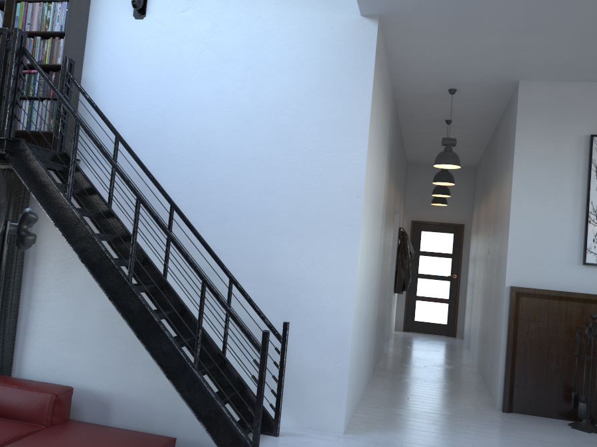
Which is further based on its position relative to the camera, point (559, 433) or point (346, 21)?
point (559, 433)

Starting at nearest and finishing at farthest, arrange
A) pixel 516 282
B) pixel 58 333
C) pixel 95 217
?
pixel 95 217 < pixel 58 333 < pixel 516 282

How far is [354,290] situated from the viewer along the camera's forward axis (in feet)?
15.1

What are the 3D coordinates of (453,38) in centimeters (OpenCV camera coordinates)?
(133, -159, 502)

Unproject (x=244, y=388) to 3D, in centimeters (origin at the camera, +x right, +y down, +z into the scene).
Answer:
(-40, 124, 443)

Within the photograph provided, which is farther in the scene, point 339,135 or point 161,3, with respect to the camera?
point 161,3

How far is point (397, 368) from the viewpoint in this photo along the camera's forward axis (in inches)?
297

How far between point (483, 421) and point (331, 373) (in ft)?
5.59

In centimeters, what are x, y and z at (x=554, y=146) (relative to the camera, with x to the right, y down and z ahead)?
(255, -77, 587)

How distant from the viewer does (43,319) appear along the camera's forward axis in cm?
515

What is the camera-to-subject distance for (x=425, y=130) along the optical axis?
28.3 feet

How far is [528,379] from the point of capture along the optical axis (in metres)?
5.75

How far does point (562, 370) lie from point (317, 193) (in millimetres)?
3056

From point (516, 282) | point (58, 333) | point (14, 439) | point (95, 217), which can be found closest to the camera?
point (14, 439)

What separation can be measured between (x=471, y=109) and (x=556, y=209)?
6.38 ft

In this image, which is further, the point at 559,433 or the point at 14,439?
the point at 559,433

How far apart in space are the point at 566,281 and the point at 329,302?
263 cm

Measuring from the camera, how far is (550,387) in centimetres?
571

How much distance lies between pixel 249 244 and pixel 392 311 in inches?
231

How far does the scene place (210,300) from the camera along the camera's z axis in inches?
190

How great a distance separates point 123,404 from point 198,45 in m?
3.10

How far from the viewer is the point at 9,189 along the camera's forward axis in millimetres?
5202

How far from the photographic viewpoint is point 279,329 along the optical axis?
470 centimetres
